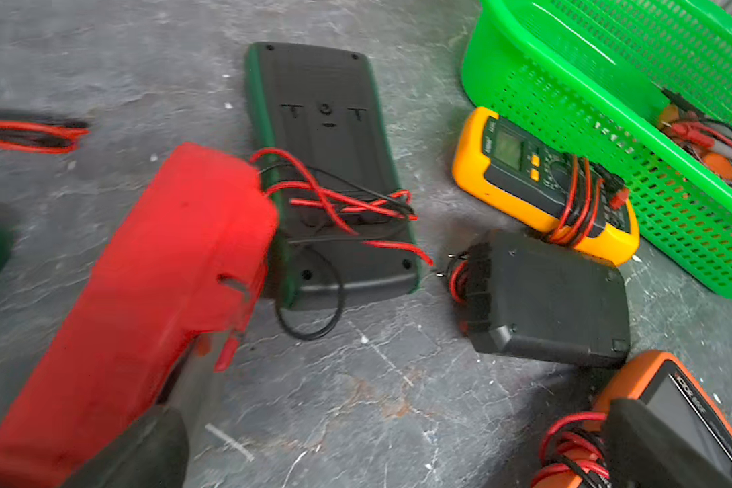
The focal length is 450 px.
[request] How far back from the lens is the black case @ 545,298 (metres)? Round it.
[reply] 0.26 m
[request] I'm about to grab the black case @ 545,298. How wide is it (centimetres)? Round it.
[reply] 6 cm
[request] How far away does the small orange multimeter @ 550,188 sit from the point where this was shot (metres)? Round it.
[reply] 0.31 m
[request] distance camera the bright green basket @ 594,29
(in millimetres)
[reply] 499 mm
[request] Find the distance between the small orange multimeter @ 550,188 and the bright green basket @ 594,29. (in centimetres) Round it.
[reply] 27 cm
